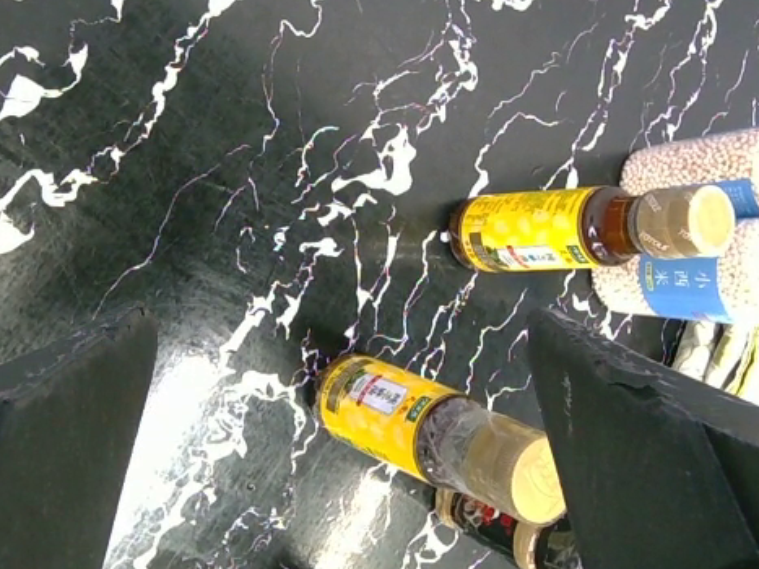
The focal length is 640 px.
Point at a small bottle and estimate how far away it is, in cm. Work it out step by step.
Pixel: (563, 228)
Opposite edges: (589, 189), (594, 266)
Size in the image = sqrt((594 - 589)**2 + (266 - 189)**2) = 77 px
Real size ~ 3.4 cm
Depth = focal length * real size / size in the image = 640 * 3.4 / 77 = 28.3 cm
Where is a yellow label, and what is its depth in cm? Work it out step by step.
Pixel: (522, 231)
Opposite edges: (525, 192), (529, 270)
Size in the image = sqrt((529 - 525)**2 + (270 - 192)**2) = 78 px
Real size ~ 3.9 cm
Depth = focal length * real size / size in the image = 640 * 3.9 / 78 = 32.0 cm
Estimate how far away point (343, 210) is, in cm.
34.1
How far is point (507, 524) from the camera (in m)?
0.31
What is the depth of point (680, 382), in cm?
9.8
